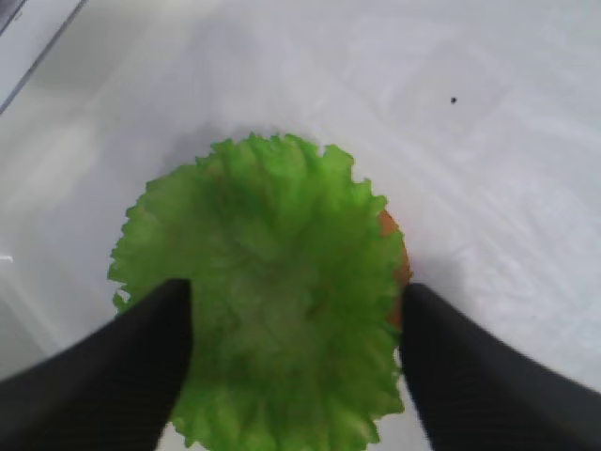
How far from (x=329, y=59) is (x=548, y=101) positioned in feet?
0.255

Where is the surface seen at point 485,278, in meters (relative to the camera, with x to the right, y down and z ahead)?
(0.063, 0.023, 0.159)

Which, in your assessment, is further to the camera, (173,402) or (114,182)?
(114,182)

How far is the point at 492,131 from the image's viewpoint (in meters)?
0.160

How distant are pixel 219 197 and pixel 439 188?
0.077m

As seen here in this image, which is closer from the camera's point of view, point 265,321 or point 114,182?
point 265,321

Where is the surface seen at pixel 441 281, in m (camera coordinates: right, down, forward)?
(0.049, 0.025, 0.163)

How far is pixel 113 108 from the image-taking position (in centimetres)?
19.7

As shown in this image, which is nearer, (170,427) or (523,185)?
(523,185)

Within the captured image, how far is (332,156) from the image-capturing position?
6.04 inches

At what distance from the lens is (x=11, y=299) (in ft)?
0.687

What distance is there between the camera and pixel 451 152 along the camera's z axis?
16.3cm

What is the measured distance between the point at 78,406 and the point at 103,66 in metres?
0.168

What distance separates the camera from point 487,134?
160mm

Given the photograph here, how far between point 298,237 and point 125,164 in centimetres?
9.5

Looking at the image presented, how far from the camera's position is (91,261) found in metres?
0.199

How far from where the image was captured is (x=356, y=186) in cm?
15.1

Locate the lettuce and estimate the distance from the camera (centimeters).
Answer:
(268,301), 13.8 centimeters
